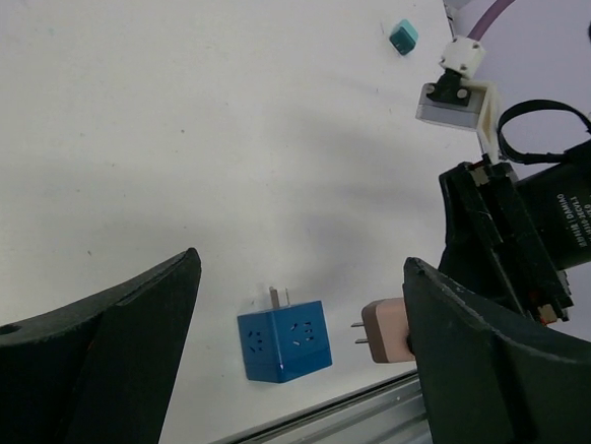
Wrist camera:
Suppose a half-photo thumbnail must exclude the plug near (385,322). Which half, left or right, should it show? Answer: Left
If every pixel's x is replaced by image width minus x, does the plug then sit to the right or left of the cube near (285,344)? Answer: Left
